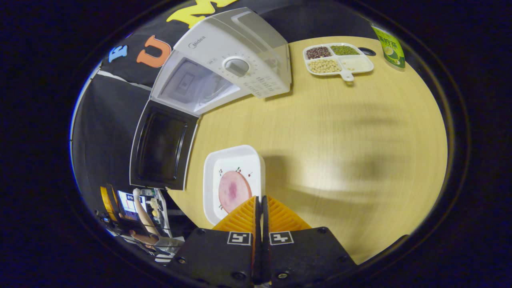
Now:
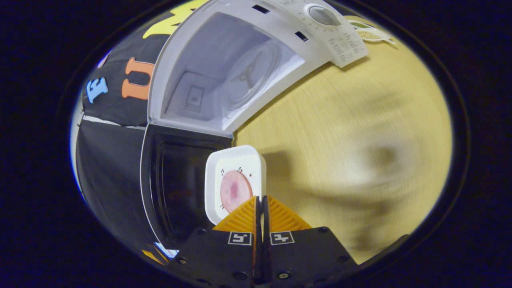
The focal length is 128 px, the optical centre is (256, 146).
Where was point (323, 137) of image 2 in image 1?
[232, 136]
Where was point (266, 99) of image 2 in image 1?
[219, 102]
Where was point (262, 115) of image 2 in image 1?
[217, 110]
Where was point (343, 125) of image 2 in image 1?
[242, 133]
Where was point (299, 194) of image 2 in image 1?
hidden
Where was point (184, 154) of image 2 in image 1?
[166, 122]
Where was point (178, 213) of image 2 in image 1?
[151, 156]
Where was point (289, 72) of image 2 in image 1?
[231, 91]
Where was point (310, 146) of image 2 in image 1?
[225, 138]
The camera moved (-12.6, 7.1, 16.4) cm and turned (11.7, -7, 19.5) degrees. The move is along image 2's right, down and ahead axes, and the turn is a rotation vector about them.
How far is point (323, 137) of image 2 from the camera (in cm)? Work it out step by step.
Same point in image 1: (232, 136)
Lens distortion: too large to triangulate
Estimated depth ≈ 18.3 cm
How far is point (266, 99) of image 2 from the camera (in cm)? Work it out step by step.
Same point in image 1: (219, 102)
Lens distortion: too large to triangulate
Estimated depth ≈ 24.9 cm
